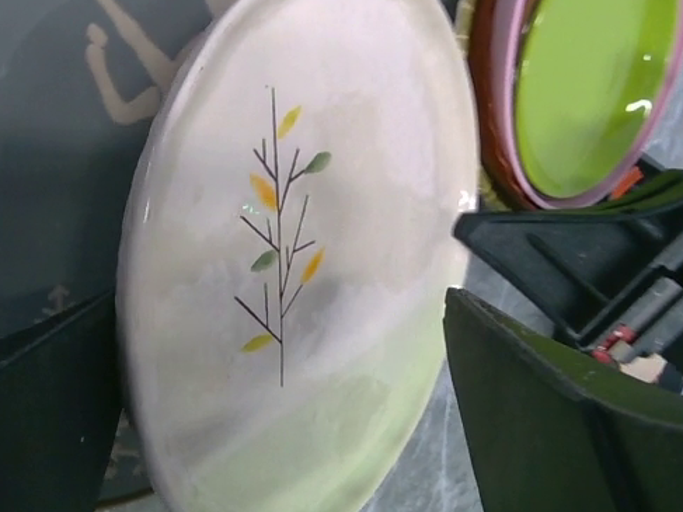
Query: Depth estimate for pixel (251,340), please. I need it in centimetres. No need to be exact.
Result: The camera is 18 centimetres from pixel (251,340).
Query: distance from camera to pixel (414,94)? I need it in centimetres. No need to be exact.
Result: 22 centimetres from the camera.
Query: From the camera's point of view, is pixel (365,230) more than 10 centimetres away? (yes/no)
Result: Yes.
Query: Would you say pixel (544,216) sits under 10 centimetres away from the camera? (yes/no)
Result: No.
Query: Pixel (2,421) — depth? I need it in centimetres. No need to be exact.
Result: Depth: 8 centimetres.
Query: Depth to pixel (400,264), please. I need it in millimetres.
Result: Roughly 245 millimetres.
